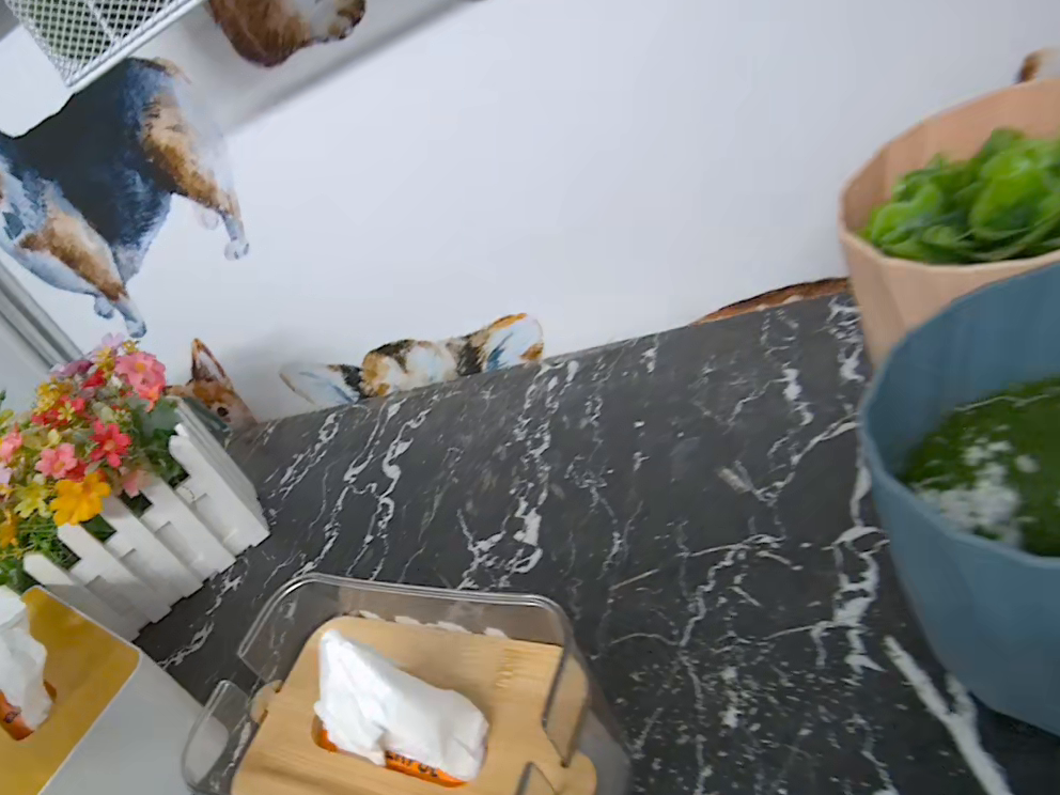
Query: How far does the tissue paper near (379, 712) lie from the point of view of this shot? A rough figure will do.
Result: 12 in
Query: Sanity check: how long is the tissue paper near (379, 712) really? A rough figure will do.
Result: 3 in
